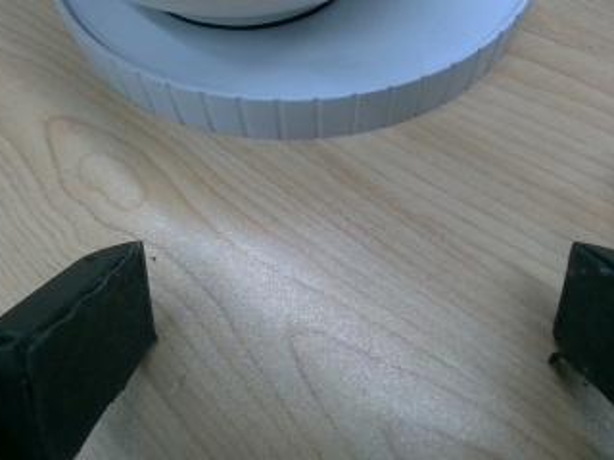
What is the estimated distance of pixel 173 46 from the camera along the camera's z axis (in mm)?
122

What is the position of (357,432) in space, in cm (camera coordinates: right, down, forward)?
(1.1, 4.2, 8.5)

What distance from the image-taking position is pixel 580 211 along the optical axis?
0.108 meters

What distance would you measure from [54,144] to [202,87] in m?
0.049

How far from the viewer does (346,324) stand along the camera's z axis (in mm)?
96

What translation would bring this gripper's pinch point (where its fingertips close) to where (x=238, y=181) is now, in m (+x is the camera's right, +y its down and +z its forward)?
(-0.030, -0.022, 0.003)

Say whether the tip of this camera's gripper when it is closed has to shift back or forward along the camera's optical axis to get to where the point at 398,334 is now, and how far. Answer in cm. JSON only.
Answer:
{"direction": "back", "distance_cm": 1.8}

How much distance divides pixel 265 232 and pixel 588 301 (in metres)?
0.071

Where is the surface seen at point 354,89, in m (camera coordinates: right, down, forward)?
(0.013, -0.038, 0.111)

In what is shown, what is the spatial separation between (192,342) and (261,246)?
0.092ft

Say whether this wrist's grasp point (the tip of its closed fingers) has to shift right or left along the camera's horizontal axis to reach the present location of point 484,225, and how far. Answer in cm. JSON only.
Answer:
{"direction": "right", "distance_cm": 3.5}

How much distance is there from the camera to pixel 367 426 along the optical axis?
0.086m

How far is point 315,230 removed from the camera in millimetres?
107

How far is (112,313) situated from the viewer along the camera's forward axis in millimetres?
71

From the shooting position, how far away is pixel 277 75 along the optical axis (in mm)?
115

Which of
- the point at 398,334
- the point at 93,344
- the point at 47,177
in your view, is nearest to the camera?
the point at 93,344

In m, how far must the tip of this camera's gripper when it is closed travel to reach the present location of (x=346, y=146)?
0.033

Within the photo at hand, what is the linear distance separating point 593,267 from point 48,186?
0.130m

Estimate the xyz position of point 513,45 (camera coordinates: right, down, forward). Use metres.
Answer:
(0.069, -0.062, 0.137)

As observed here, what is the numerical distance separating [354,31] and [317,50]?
14 millimetres

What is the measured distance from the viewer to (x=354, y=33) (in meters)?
0.123

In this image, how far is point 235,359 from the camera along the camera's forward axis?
0.093 metres

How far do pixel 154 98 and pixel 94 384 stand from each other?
0.273ft

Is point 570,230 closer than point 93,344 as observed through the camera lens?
No

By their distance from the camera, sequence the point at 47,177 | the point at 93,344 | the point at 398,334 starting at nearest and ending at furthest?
the point at 93,344 < the point at 398,334 < the point at 47,177

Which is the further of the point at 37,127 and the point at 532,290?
the point at 37,127

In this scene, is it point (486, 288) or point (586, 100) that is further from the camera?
point (586, 100)
